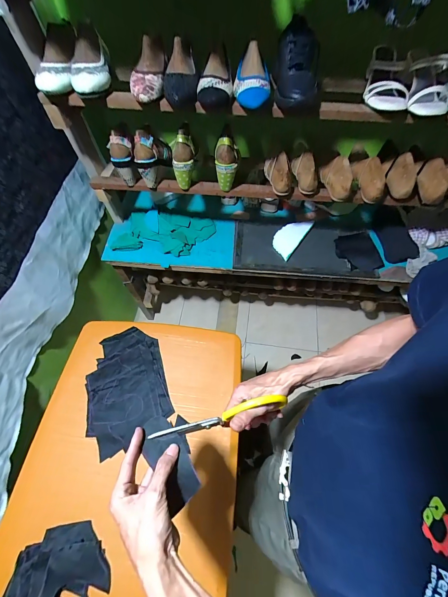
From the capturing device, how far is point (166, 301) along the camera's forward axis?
1.602m

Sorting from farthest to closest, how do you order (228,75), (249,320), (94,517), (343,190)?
(249,320), (343,190), (228,75), (94,517)

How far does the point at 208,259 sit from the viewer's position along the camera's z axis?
1.031 metres

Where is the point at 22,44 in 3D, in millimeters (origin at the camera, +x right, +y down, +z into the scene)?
(-474, -596, 615)

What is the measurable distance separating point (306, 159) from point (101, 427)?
3.077 feet

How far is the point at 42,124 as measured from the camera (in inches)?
28.72

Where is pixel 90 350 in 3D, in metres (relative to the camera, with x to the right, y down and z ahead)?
(-0.376, 0.147, 0.738)

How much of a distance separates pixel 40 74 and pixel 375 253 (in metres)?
1.142

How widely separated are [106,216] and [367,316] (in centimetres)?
153.6

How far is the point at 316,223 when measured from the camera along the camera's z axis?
3.592 ft

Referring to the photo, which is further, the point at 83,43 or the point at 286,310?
the point at 286,310

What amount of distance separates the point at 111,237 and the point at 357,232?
3.297 feet

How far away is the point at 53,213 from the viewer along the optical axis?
2.671 feet

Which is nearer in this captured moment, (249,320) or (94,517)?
(94,517)

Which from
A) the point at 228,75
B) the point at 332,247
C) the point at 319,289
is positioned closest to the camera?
the point at 228,75

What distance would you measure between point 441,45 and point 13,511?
1432 mm

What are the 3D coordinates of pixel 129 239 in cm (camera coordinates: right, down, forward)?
(-37.7, -23.3, 104.1)

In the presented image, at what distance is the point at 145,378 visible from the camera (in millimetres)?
685

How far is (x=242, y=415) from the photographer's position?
372 millimetres

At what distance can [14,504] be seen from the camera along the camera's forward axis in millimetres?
597

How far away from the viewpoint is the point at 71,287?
904mm

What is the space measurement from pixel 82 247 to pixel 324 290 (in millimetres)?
1044

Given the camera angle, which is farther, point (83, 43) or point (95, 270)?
point (95, 270)
